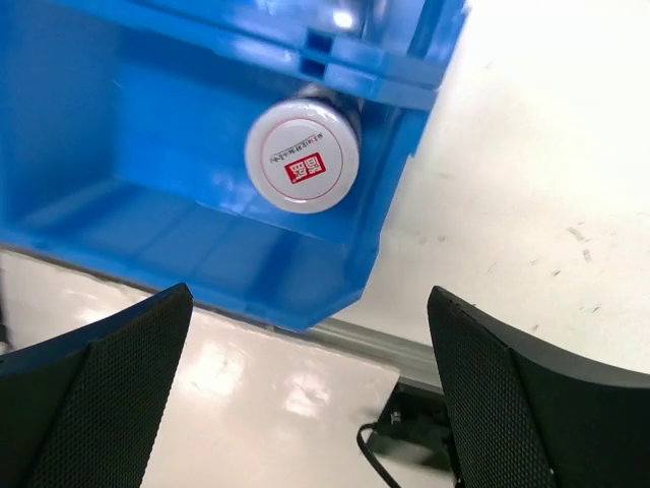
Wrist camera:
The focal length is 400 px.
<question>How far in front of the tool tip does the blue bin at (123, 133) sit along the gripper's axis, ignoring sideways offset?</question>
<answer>0.191m</answer>
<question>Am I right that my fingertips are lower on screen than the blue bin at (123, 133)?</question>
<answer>Yes</answer>
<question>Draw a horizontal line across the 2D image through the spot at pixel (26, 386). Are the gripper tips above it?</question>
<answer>Yes</answer>
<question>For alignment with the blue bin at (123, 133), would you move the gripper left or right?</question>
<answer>Left</answer>
